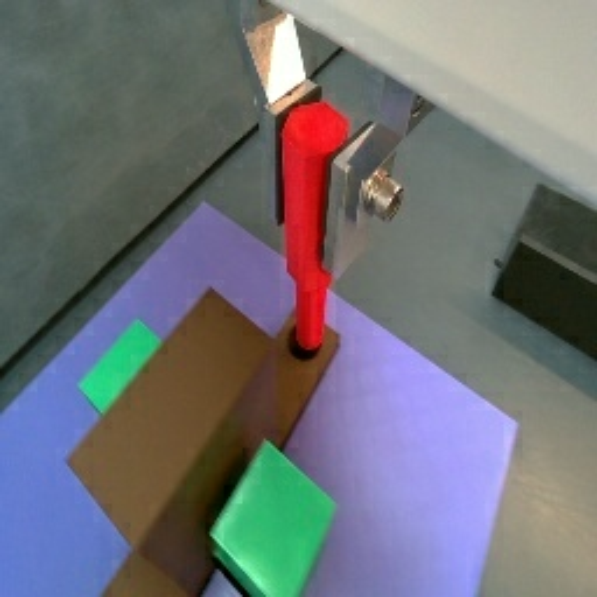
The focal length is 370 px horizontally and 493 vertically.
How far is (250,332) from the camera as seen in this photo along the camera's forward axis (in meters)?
0.125

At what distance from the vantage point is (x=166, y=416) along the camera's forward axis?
0.111 meters

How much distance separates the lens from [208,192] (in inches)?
14.26

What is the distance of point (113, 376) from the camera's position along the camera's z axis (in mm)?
143

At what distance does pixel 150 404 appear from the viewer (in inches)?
4.41

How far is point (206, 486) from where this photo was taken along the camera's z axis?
0.393ft

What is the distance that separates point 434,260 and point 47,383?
29.7 cm

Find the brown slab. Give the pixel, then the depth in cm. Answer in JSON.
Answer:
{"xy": [183, 444], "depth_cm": 10.7}

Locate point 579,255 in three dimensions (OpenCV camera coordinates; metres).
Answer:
(0.246, -0.029, 0.309)

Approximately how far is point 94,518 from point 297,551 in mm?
110

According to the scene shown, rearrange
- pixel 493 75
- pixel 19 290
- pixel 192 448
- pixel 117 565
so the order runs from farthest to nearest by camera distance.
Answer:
1. pixel 19 290
2. pixel 117 565
3. pixel 192 448
4. pixel 493 75

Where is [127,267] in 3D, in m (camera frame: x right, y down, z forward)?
(-0.142, -0.022, 0.315)

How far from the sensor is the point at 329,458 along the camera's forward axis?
0.608 ft

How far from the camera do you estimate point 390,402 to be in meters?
0.200

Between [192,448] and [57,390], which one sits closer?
[192,448]

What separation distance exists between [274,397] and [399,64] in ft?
0.338

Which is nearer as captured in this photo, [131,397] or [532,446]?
[131,397]

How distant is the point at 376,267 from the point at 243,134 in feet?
0.610
